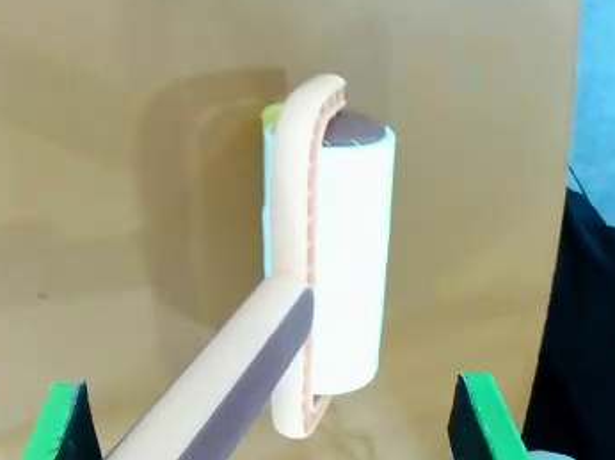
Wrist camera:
Input: Which has more distance from the camera: the spot at (130, 277) or the spot at (507, 242)?
Output: The spot at (507, 242) is deeper.
Input: distance from the spot at (507, 242) to the spot at (438, 427)?
Output: That's roughly 0.113 m.
Input: Find the distance between the spot at (119, 114) and the spot at (518, 20).
Output: The distance is about 0.175 m.
Input: If I'm looking through this camera, how far away is the spot at (119, 114)?
Output: Roughly 0.218 m.
Input: Report the point-to-point distance between the spot at (496, 134) and the spot at (98, 389).
Output: approx 0.209 m
Input: What's the depth of the spot at (518, 20) in this frame?
Output: That's 0.265 m.
